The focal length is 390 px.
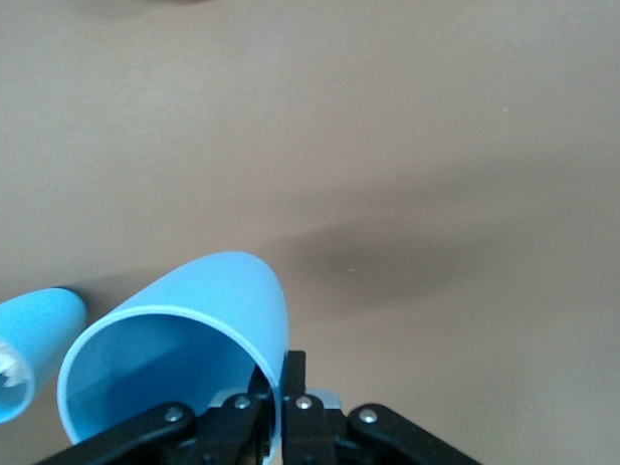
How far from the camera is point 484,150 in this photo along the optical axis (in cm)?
35.4

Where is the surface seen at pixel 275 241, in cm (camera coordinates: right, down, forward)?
(-3.2, 0.9, 36.6)

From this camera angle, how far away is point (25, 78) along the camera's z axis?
0.322 metres

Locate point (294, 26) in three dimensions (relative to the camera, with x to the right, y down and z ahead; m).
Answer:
(-0.013, -0.171, 0.322)

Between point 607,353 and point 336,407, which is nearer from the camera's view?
point 336,407

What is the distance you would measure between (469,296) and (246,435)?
0.340m

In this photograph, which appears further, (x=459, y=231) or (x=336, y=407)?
(x=459, y=231)

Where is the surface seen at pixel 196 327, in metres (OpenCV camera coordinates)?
(-0.061, 0.051, 0.208)

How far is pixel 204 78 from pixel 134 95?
0.203 feet

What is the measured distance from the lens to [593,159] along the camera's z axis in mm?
361

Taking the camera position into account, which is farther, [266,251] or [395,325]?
[395,325]

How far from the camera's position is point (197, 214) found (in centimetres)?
35.6

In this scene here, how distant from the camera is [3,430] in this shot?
0.401 metres

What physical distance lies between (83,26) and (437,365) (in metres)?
0.453

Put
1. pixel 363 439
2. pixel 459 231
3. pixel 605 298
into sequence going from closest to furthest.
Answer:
pixel 363 439
pixel 459 231
pixel 605 298

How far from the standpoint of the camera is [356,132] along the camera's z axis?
345 millimetres

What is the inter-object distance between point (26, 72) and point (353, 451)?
0.381 m

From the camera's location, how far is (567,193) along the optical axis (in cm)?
36.8

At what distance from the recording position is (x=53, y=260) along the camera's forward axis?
361mm

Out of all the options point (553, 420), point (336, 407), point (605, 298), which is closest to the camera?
point (336, 407)

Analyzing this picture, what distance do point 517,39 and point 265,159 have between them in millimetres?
241

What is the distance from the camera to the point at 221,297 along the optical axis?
139mm

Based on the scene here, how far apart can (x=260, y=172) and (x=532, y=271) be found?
0.284 metres
